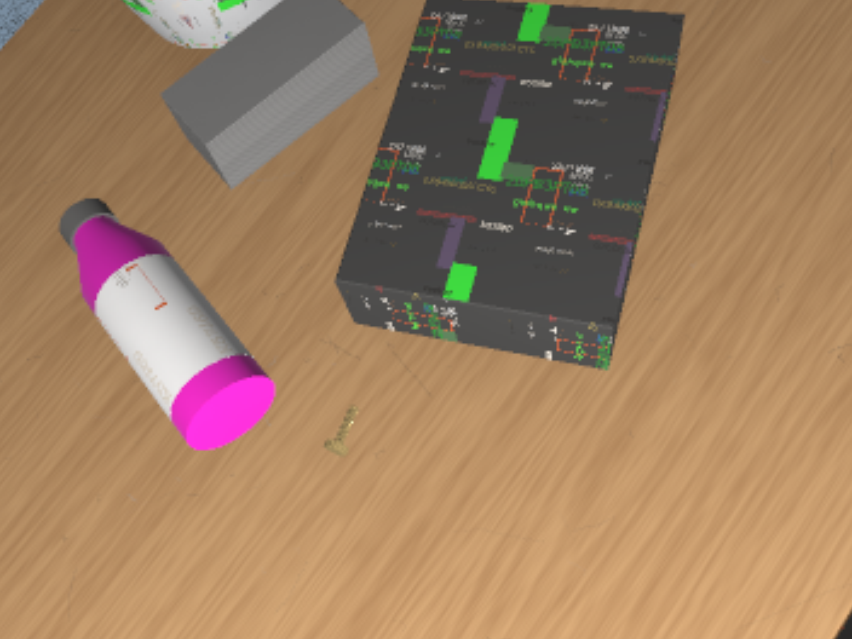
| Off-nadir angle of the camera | 27 deg |
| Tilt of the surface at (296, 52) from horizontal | 0 deg |
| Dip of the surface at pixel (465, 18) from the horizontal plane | 0 deg |
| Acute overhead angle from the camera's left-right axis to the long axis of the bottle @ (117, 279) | 51 deg |
